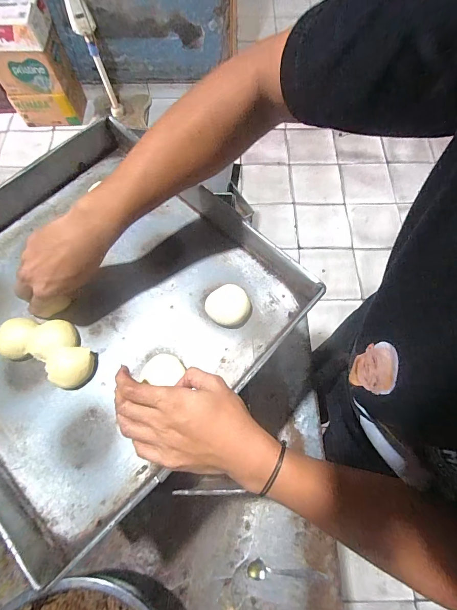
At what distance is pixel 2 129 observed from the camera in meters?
2.004

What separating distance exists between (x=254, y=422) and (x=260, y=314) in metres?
0.177

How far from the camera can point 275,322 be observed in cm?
45.4

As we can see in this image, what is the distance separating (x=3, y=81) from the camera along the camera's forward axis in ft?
5.791

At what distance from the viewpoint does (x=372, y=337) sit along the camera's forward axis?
0.372m

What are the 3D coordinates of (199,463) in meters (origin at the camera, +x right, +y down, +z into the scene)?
(-0.029, 0.162, 0.316)

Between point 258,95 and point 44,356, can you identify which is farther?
point 44,356

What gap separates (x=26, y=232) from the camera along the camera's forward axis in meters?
0.513

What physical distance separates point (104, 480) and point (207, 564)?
36.7 cm

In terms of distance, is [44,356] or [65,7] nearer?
[44,356]

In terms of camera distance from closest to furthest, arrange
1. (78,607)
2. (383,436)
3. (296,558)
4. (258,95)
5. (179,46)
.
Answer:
(258,95) < (383,436) < (78,607) < (296,558) < (179,46)

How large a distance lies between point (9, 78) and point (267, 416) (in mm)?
2228

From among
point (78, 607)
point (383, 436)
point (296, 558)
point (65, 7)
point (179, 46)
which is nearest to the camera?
point (383, 436)

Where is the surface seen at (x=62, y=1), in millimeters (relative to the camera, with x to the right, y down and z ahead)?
(-803, -1461, 1500)

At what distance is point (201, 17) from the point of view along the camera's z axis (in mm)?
1702

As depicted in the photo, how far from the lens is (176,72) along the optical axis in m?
1.933

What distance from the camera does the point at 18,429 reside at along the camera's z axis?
405 mm

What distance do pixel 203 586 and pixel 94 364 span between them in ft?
1.599

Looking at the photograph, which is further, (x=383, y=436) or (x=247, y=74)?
(x=383, y=436)

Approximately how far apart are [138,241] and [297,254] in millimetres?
1283

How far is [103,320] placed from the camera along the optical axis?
0.462 metres

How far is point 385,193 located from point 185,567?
6.111ft

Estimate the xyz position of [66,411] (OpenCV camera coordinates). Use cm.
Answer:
(-21.6, 14.1, 41.3)
